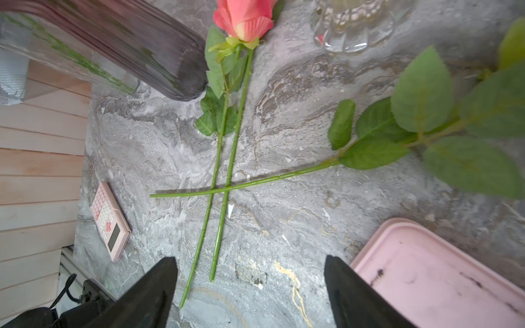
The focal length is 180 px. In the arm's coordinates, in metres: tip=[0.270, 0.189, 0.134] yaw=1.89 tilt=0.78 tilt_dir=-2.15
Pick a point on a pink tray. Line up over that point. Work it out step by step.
Pink tray: pixel (443, 290)
Spot straight below the gripper: (313, 224)
Error right in the picture ≈ 0.094 m
Error up in the picture ≈ -0.028 m
Picture right, in the arm's axes = (cos(yaw), sin(yaw)) = (cos(1.89), sin(1.89)) = (-0.314, 0.949)
Picture up, in the arm's axes = (-sin(yaw), cos(yaw)) = (-0.949, -0.314)
Move = error right × picture right + error up × picture up = 0.094 × (-0.314, 0.949) + (-0.028) × (-0.949, -0.314) = (-0.003, 0.098) m
Target = tip + move = (0.270, 0.189) + (-0.003, 0.098) = (0.267, 0.287) m
Length of the move = √((-0.003)² + 0.098²) = 0.098 m
Lined up before the move (within 0.02 m)? 0.098 ≥ 0.02, so no
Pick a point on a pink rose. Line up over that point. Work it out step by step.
Pink rose: pixel (243, 17)
Spot straight below the gripper: (313, 224)
Error right in the picture ≈ -0.054 m
Error up in the picture ≈ 0.212 m
Picture right, in the arm's axes = (cos(yaw), sin(yaw)) = (cos(1.89), sin(1.89)) = (-0.314, 0.949)
Picture up, in the arm's axes = (-sin(yaw), cos(yaw)) = (-0.949, -0.314)
Move = error right × picture right + error up × picture up = -0.054 × (-0.314, 0.949) + 0.212 × (-0.949, -0.314) = (-0.184, -0.118) m
Target = tip + move = (0.270, 0.189) + (-0.184, -0.118) = (0.086, 0.071) m
Length of the move = √((-0.184)² + (-0.118)²) = 0.219 m
Lined up before the move (within 0.02 m)? 0.219 ≥ 0.02, so no
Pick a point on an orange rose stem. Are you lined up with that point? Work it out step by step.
Orange rose stem: pixel (250, 51)
Spot straight below the gripper: (313, 224)
Error right in the picture ≈ -0.072 m
Error up in the picture ≈ 0.206 m
Picture right, in the arm's axes = (cos(yaw), sin(yaw)) = (cos(1.89), sin(1.89)) = (-0.314, 0.949)
Picture up, in the arm's axes = (-sin(yaw), cos(yaw)) = (-0.949, -0.314)
Move = error right × picture right + error up × picture up = -0.072 × (-0.314, 0.949) + 0.206 × (-0.949, -0.314) = (-0.173, -0.133) m
Target = tip + move = (0.270, 0.189) + (-0.173, -0.133) = (0.097, 0.056) m
Length of the move = √((-0.173)² + (-0.133)²) = 0.218 m
Lined up (within 0.02 m)? 0.218 ≥ 0.02, so no
